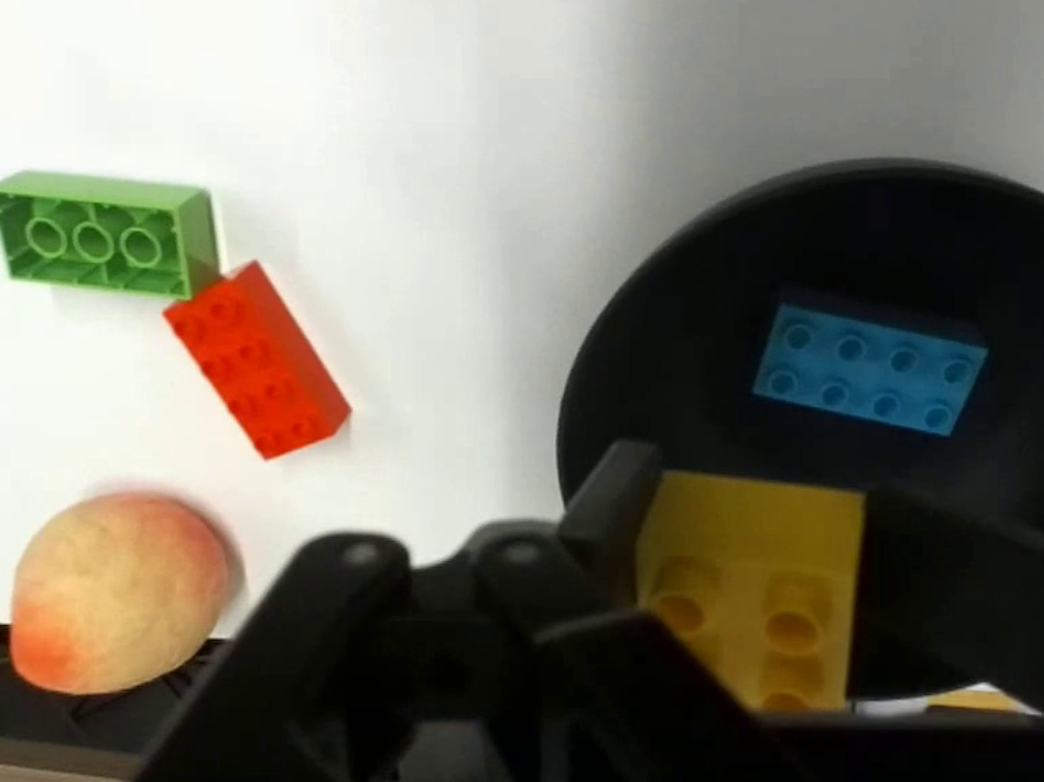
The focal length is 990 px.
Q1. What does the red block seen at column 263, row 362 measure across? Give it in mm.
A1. Around 36mm across.

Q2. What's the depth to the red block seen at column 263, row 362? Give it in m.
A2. The depth is 0.344m.

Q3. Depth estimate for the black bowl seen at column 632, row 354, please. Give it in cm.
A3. 30.4cm or so.

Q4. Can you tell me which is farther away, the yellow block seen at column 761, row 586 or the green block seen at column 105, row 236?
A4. Probably the green block.

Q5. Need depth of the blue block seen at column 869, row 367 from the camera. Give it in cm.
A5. The blue block seen at column 869, row 367 sits about 29.6cm away.

